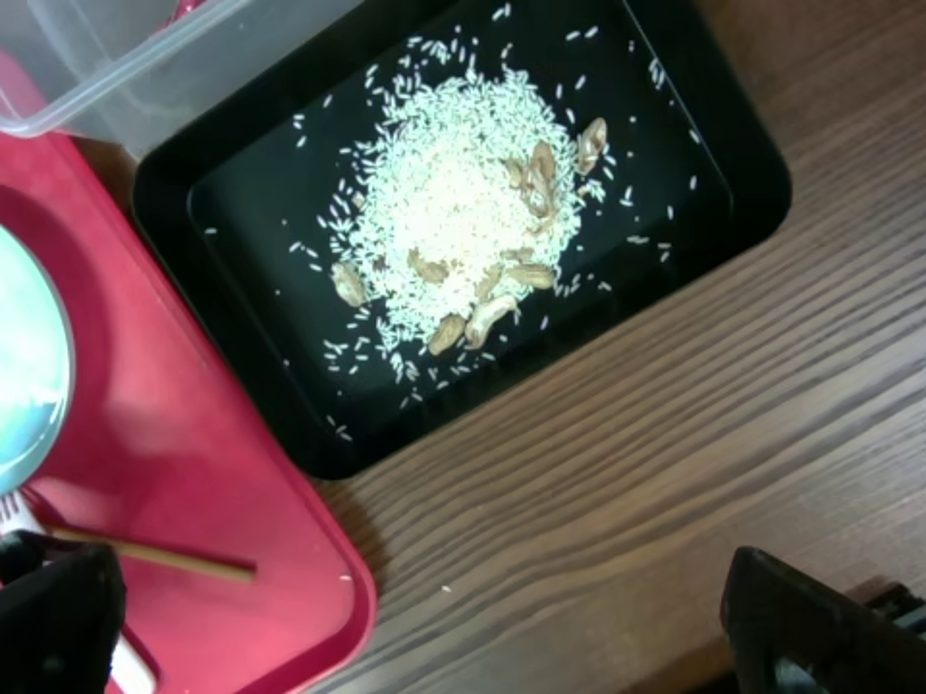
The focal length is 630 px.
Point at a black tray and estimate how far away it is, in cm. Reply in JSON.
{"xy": [228, 180], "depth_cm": 33.6}
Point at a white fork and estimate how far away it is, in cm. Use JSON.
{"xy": [10, 509], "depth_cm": 36.3}
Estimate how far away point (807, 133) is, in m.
0.31
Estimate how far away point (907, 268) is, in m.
0.32
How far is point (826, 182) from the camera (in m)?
0.31
